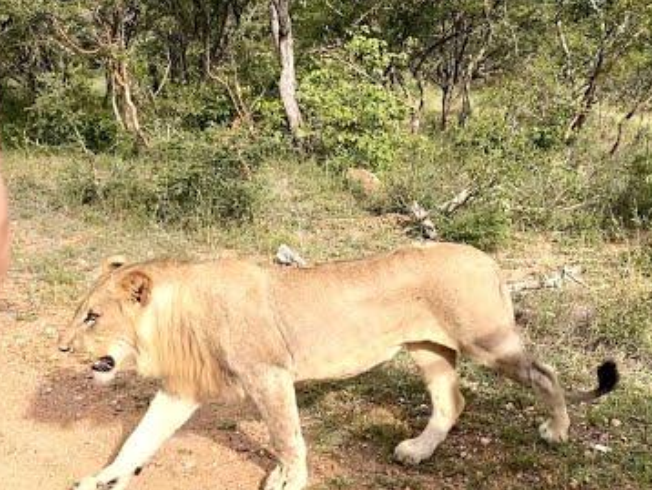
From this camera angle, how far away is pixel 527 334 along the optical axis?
7258 millimetres

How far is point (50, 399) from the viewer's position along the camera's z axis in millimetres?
6304

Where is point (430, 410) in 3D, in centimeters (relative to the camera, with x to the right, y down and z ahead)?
(68, 107, 607)

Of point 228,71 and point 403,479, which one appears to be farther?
point 228,71

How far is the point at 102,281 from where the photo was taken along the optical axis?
499 cm

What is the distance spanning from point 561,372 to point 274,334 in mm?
2434

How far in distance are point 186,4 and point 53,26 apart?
299 cm

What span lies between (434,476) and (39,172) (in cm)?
943

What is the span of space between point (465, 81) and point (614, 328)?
851cm

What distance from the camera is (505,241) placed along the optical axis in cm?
980

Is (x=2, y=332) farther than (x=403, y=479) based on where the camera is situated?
Yes

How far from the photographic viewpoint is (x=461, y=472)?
5272 mm

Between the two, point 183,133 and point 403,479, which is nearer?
point 403,479

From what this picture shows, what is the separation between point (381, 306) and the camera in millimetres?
5198

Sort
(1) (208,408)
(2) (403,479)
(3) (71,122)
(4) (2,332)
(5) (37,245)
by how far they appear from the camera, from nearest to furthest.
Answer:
(2) (403,479) → (1) (208,408) → (4) (2,332) → (5) (37,245) → (3) (71,122)

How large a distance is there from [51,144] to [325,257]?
8.07 meters

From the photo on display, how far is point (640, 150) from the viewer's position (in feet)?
40.0

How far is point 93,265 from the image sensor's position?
9.12 metres

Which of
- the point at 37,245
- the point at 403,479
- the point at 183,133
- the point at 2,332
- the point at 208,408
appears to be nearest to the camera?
the point at 403,479

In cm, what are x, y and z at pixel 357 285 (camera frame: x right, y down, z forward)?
(18, 22, 524)

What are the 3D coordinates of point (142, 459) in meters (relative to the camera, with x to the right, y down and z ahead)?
(-0.95, 1.12, 5.01)

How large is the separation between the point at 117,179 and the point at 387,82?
14.2 ft

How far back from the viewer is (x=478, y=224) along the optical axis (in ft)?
32.3
